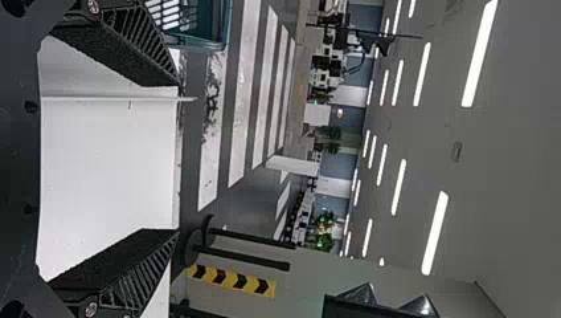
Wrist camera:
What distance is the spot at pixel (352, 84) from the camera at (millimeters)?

Somewhere near 12684 millimeters.

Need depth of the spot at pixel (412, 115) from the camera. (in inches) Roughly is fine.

It's about 244 inches away.

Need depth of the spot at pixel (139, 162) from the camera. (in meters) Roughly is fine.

That's 0.50 meters.

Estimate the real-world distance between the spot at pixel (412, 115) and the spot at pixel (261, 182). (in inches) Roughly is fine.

That's roughly 145 inches.

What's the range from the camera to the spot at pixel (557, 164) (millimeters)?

Approximately 2065 millimeters.

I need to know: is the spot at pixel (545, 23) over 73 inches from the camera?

yes

